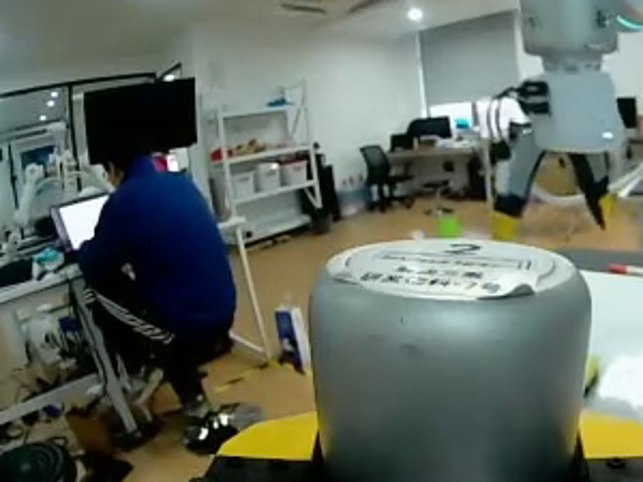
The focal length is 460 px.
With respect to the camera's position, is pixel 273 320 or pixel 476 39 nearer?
pixel 273 320

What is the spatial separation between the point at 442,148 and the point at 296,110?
1.823 m

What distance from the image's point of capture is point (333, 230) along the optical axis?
5.139 meters

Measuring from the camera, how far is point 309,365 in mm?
2214

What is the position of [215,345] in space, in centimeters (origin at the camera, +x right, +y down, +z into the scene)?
(-39.7, 37.1, 158.8)

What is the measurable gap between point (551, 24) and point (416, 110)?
20.161ft

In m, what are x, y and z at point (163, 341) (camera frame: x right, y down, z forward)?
(-0.546, 0.331, 1.447)

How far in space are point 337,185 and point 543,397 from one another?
5666 mm

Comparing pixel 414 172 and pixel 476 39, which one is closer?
pixel 476 39

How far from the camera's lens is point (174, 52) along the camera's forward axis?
4948 mm

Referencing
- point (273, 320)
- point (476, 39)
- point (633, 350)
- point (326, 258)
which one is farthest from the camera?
point (476, 39)

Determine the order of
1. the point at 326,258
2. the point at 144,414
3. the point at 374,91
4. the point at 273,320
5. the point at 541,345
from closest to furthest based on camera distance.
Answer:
the point at 541,345
the point at 144,414
the point at 273,320
the point at 326,258
the point at 374,91

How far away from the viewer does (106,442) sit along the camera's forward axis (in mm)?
1637

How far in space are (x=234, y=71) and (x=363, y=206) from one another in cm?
236.7

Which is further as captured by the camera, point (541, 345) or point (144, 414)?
point (144, 414)

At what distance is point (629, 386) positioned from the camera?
368 mm

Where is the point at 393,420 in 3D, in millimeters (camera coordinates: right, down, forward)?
(10, 29, 67)

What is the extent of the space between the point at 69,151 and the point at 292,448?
5246 millimetres

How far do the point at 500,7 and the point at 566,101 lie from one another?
17.847 feet

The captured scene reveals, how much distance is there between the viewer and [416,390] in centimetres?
6.5

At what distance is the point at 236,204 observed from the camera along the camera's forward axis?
15.815 feet

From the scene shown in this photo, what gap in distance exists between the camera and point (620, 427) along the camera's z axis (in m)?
0.078

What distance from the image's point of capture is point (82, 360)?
231.6 cm
